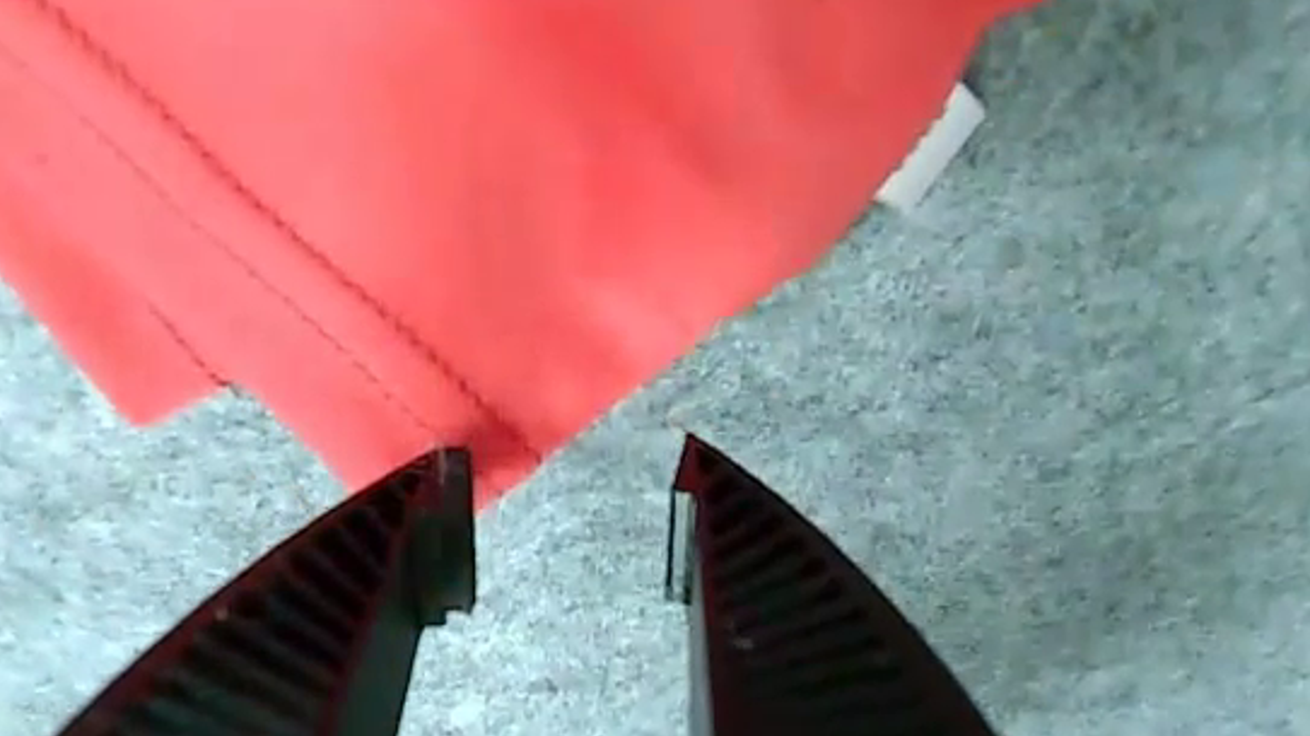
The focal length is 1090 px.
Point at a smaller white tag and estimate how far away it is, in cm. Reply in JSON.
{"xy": [930, 150], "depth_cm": 12.9}
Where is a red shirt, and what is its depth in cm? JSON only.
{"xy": [493, 51], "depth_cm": 12.1}
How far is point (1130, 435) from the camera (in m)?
0.154
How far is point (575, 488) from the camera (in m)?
0.157
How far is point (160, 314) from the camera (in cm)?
13.7
